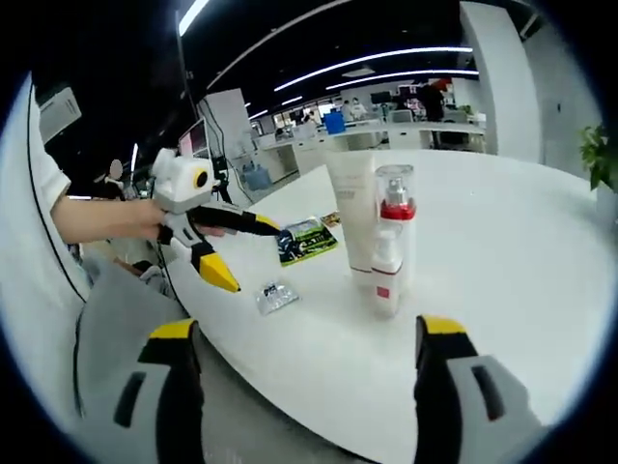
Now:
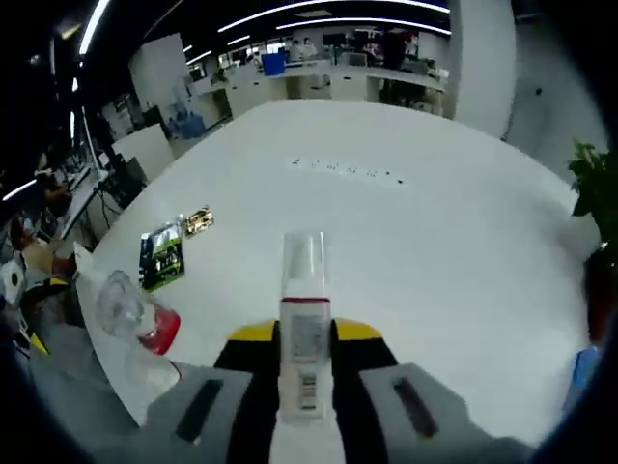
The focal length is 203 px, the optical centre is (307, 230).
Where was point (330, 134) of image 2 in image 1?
[415, 171]
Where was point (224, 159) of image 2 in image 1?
hidden
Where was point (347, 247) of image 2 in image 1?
[455, 223]
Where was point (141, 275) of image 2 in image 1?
[280, 253]
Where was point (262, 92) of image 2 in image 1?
[328, 148]
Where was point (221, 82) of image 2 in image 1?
[287, 139]
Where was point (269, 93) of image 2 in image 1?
[335, 149]
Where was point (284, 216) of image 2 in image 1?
hidden
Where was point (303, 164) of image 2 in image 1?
hidden
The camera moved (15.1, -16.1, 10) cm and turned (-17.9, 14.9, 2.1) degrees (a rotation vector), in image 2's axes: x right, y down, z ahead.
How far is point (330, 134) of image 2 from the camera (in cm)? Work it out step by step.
In image 1: (415, 171)
Lens distortion: too large to triangulate
Depth by eye: about 51.8 cm
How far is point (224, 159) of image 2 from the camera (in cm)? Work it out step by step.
In image 1: hidden, so can't triangulate
Depth by eye: about 50.4 cm
